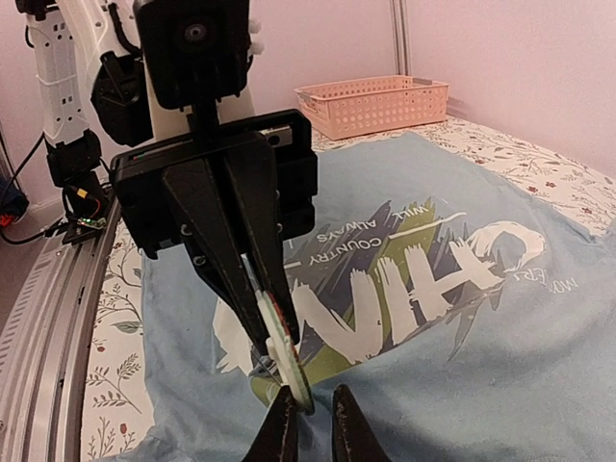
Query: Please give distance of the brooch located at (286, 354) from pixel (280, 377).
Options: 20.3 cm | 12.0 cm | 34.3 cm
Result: 12.0 cm
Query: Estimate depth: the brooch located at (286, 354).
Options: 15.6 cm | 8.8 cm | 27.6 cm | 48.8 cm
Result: 8.8 cm
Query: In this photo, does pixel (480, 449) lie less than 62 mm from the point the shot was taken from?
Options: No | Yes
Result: No
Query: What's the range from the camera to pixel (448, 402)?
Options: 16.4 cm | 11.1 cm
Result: 16.4 cm
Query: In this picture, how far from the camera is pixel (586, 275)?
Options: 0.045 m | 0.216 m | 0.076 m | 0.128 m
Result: 0.216 m
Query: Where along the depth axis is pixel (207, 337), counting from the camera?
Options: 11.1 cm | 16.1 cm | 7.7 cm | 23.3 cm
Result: 23.3 cm
